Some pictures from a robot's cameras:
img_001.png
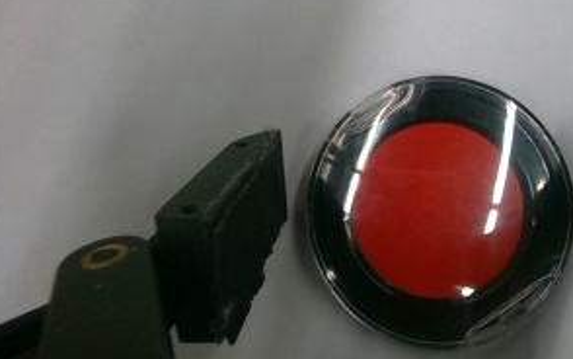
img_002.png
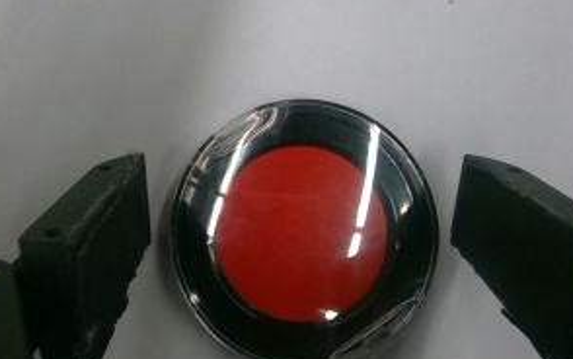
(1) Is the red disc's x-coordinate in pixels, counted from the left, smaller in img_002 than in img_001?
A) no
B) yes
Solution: B)
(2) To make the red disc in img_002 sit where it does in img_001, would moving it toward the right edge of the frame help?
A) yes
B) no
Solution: A)
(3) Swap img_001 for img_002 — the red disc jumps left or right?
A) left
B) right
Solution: A)
